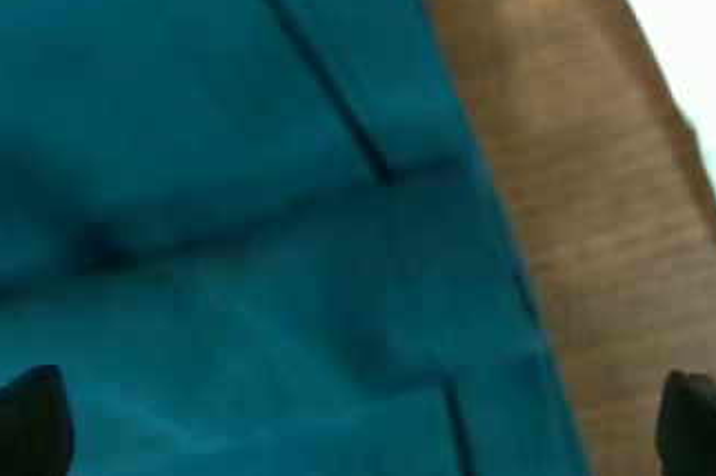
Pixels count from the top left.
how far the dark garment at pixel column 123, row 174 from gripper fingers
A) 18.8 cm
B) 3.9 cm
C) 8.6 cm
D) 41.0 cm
C)
